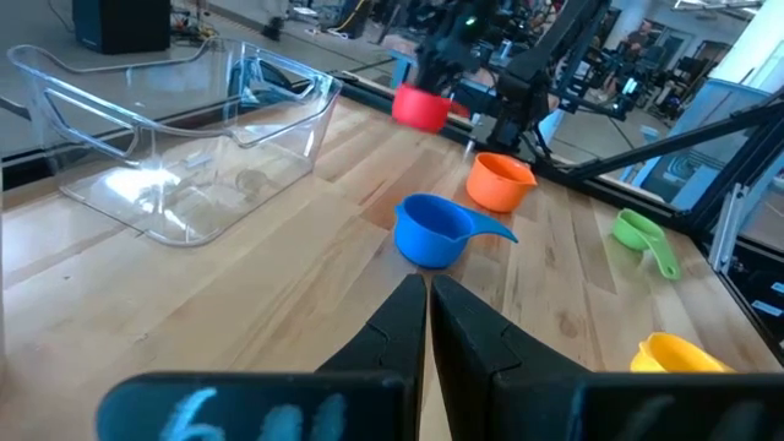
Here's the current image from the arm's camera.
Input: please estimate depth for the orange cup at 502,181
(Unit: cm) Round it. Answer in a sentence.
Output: The orange cup at 502,181 sits about 50 cm away.
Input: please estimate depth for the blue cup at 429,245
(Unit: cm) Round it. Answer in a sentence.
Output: The blue cup at 429,245 sits about 37 cm away.
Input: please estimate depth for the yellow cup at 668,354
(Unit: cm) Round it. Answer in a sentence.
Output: The yellow cup at 668,354 sits about 34 cm away.
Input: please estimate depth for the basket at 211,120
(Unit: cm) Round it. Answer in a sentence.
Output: The basket at 211,120 sits about 51 cm away.
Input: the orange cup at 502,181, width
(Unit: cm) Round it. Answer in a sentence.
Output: I'd estimate 8 cm.
